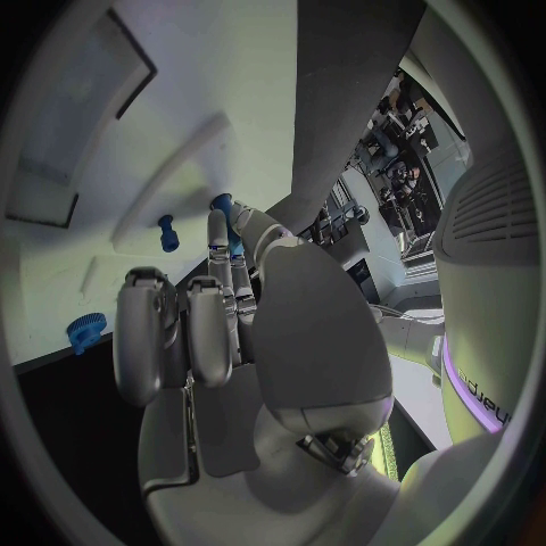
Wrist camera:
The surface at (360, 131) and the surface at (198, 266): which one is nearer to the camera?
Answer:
The surface at (360, 131) is nearer.
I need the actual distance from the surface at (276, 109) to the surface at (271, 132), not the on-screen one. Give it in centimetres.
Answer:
Just about 1.8 centimetres.
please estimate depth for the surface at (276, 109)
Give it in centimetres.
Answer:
Maybe 8.4 centimetres.
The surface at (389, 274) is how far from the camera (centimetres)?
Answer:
It's about 268.7 centimetres away.
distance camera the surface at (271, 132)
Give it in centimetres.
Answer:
Its depth is about 10.1 centimetres.
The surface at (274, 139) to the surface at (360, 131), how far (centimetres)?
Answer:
Around 15.5 centimetres.
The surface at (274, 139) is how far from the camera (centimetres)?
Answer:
Depth: 11.0 centimetres.
